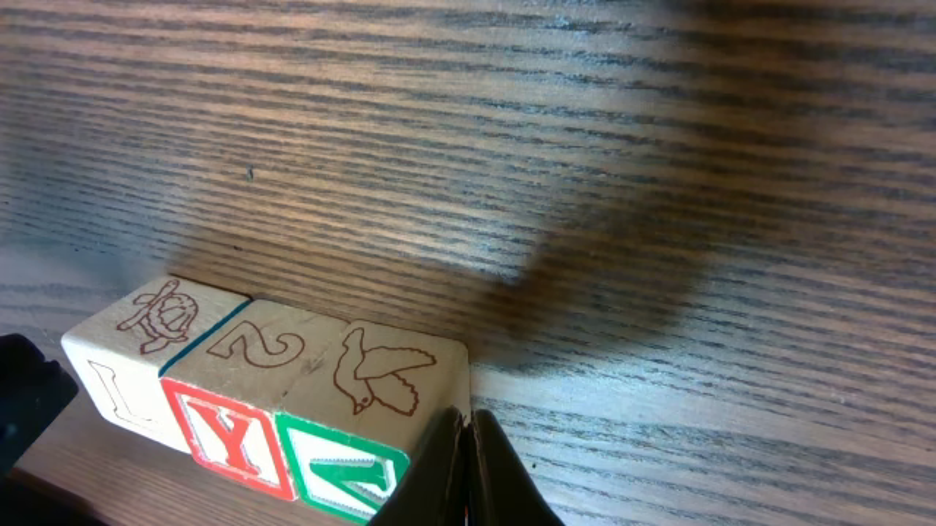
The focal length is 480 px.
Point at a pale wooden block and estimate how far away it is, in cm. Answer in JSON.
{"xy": [359, 408], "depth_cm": 9.0}
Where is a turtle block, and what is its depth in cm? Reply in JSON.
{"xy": [125, 342], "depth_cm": 10.7}
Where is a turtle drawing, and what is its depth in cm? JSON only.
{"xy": [167, 313], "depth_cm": 11.6}
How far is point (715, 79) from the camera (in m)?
0.065
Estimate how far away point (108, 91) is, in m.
0.106
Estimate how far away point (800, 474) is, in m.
0.091
